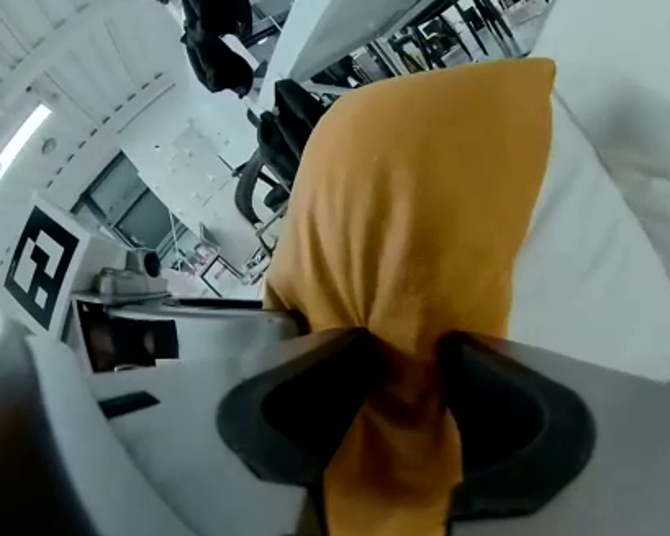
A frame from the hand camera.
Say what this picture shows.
A gripper with two dark fingers pinches an orange-yellow piece of soft fabric, possibly a pillow, over a white surface in a bright room with chairs in the background.

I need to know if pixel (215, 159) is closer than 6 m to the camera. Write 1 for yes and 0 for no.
1

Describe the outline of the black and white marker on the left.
The marker is a flat square, seen tilted at an angle.

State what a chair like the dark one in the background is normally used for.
A chair is normally used for sitting on.

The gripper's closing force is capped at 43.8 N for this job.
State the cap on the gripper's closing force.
43.8 N

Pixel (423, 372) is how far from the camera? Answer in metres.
roughly 0.096 m

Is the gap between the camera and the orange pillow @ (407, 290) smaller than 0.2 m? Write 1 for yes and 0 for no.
1

